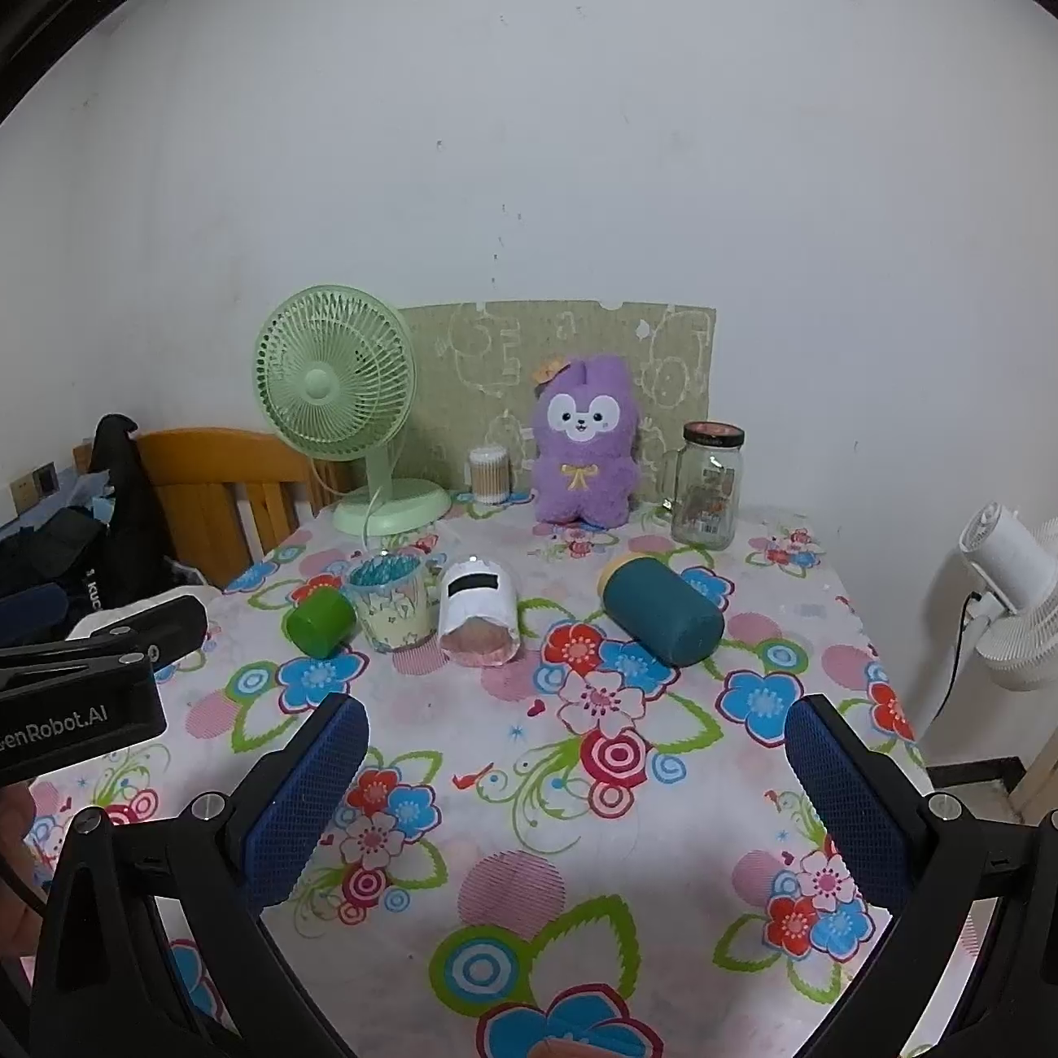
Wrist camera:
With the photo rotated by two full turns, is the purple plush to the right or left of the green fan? right
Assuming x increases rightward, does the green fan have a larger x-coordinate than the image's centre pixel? no
